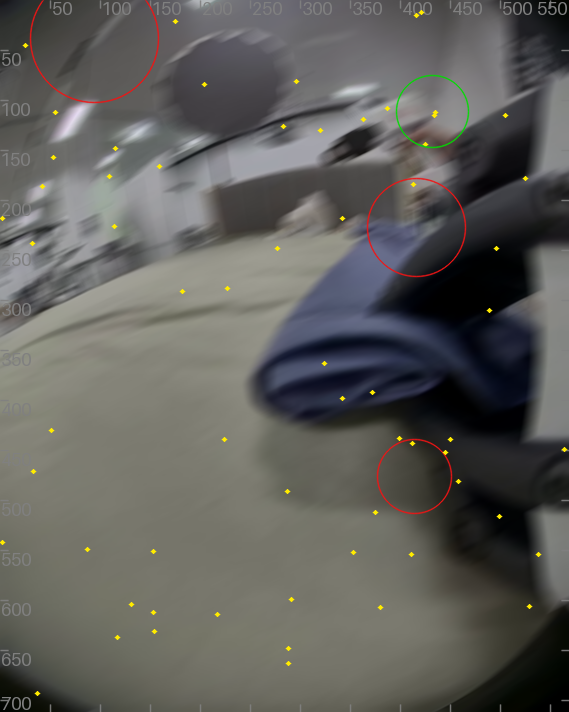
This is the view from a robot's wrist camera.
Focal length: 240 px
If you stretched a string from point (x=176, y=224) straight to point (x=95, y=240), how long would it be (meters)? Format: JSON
{"estimate_m": 3.41}
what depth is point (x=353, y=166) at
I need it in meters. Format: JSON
{"estimate_m": 0.89}
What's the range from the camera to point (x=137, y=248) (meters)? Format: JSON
{"estimate_m": 3.12}
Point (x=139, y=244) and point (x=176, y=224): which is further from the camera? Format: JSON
{"estimate": "point (x=139, y=244)"}
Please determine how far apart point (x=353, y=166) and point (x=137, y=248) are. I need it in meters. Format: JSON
{"estimate_m": 3.62}
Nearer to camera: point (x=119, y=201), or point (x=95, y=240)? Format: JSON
{"estimate": "point (x=119, y=201)"}
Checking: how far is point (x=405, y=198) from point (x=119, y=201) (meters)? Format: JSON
{"estimate_m": 4.28}
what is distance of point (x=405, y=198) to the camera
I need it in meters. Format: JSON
{"estimate_m": 0.83}
